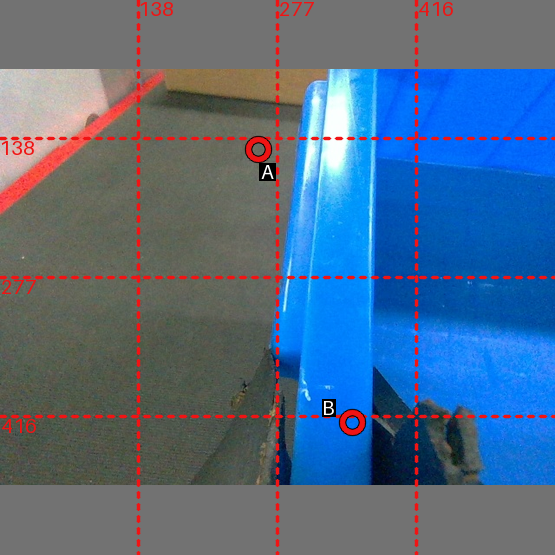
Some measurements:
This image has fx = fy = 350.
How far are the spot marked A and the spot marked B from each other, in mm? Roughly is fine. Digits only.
777
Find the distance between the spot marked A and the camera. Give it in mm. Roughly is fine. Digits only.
768
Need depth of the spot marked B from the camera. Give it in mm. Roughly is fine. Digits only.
65
